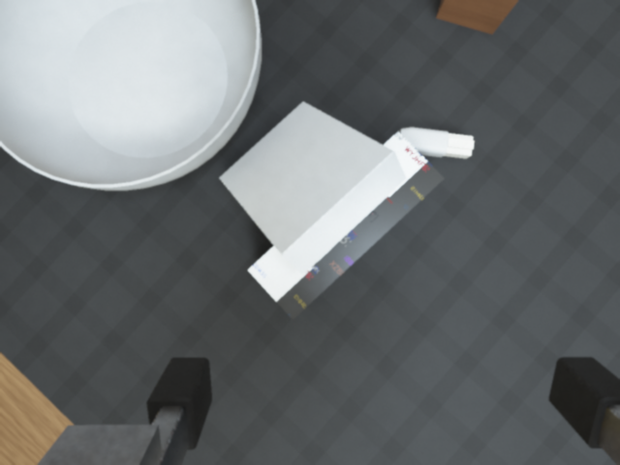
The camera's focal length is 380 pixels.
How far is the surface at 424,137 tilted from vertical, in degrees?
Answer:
about 89°
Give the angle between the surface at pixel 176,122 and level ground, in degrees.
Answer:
about 0°
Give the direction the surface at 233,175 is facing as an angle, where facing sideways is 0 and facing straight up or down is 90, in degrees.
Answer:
about 49°
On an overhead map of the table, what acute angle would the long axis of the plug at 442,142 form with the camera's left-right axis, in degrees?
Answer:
about 8°
